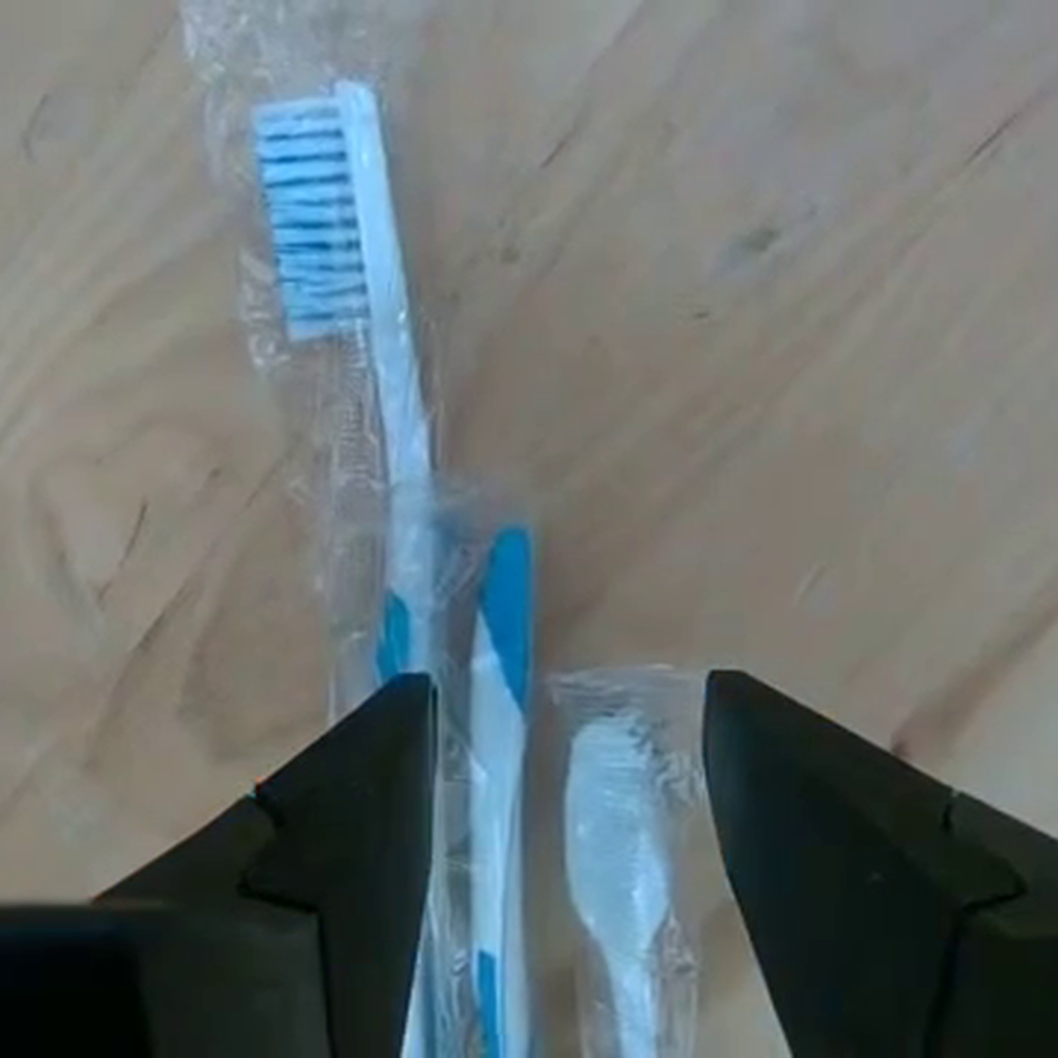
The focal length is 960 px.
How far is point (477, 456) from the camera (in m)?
0.134
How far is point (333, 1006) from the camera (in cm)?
6.4
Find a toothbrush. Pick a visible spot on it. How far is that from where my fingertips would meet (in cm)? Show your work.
Where the fingertips would meet: pixel (563, 704), depth ~ 11.0 cm
Toothbrush: pixel (615, 794), depth ~ 14.2 cm
Forward = object depth - fingertip depth = 14.2 - 11.0 = 3.2 cm
Right of the fingertips ~ 1.1 cm
Down from the fingertips ~ 1.9 cm
Total distance = sqrt(forward**2 + right**2 + down**2) = sqrt(3.2**2 + 1.1**2 + 1.9**2) = 3.9 cm
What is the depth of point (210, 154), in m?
0.128
